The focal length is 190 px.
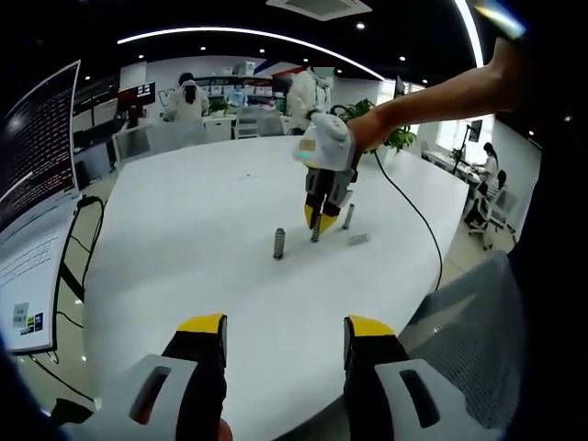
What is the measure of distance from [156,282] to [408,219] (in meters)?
0.620

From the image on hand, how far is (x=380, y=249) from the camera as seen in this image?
0.372m

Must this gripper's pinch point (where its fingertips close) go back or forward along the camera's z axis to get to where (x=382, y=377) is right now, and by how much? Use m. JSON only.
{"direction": "back", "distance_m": 0.067}

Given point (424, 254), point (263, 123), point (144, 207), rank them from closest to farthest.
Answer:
point (424, 254) < point (144, 207) < point (263, 123)

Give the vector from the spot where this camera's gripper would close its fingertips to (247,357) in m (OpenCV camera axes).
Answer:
(-0.053, 0.094, 0.075)

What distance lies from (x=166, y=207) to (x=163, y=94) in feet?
18.805

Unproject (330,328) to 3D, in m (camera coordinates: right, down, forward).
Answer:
(0.055, 0.132, 0.233)

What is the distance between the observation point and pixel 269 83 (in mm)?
4485

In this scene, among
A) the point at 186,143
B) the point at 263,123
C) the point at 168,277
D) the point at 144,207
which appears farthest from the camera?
the point at 263,123

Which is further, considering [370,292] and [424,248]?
[424,248]

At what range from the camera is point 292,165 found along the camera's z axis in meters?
0.734

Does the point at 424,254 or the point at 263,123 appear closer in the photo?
the point at 424,254

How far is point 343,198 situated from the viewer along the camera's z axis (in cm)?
29.5

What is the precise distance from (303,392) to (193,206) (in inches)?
17.69

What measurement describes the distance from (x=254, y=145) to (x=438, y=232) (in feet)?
3.084

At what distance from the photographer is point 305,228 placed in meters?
0.407

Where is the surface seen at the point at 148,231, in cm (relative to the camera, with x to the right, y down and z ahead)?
(-31.1, 0.3, 34.8)

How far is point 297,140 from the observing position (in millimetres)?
1192

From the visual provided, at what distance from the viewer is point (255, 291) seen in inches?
10.69

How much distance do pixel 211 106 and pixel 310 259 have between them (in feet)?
12.317

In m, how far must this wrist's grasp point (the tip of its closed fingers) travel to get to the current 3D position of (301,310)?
0.149

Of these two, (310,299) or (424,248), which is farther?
(424,248)

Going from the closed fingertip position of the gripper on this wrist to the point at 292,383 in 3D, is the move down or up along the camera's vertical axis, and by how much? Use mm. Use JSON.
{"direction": "down", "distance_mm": 116}

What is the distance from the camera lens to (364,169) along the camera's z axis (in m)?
0.815

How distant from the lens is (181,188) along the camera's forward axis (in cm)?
51.4

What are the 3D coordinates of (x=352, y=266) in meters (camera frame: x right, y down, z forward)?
(0.112, 0.066, 0.328)

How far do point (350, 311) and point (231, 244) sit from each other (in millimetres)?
234
